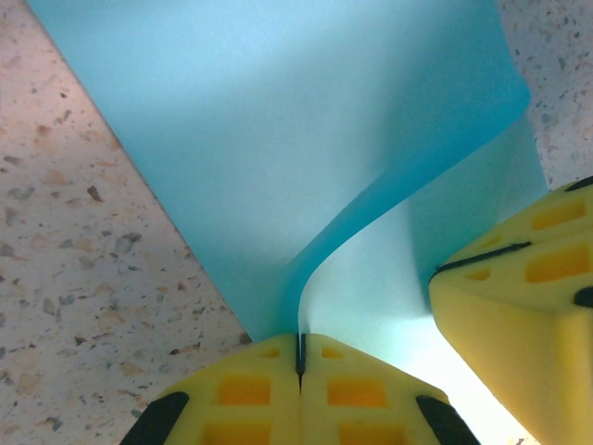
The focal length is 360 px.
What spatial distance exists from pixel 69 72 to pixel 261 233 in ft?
0.167

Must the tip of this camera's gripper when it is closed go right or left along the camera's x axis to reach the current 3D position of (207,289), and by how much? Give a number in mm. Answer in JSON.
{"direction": "left", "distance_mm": 22}

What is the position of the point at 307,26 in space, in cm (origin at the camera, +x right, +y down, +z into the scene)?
(0.2, -4.4, 8.1)

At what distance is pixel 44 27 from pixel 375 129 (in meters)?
0.073

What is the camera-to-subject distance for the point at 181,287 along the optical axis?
83 mm

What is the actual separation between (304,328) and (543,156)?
88 mm

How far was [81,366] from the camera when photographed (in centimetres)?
8.0

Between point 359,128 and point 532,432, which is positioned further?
point 359,128

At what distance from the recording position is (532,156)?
10.6 centimetres

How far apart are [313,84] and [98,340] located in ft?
0.249

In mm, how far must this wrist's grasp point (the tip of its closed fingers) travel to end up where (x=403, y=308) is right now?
32

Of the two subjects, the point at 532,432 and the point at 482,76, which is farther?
the point at 482,76

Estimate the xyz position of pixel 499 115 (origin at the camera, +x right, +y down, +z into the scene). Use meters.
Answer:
(0.057, -0.030, 0.100)

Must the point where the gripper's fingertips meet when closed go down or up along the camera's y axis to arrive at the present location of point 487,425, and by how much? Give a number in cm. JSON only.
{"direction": "down", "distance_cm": 3.5}

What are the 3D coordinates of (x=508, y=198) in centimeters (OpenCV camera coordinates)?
(6.3, -0.7, 10.6)

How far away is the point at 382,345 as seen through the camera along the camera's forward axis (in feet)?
0.332

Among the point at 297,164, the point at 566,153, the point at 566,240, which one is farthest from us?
the point at 566,153

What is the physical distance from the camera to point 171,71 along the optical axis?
0.075 meters

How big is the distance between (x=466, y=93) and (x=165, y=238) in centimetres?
8.6

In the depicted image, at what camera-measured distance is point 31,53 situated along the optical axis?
0.067 m

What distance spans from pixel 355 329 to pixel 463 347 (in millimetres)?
28

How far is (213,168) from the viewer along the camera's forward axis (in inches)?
3.18

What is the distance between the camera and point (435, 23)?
90 millimetres

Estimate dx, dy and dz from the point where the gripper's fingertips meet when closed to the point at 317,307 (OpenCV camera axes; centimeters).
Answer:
(0.4, -1.2, 0.0)

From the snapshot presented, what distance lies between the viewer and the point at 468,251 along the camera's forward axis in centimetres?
8.7

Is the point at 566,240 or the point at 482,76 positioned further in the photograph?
the point at 482,76

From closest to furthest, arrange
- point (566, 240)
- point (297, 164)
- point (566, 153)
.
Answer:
point (566, 240), point (297, 164), point (566, 153)
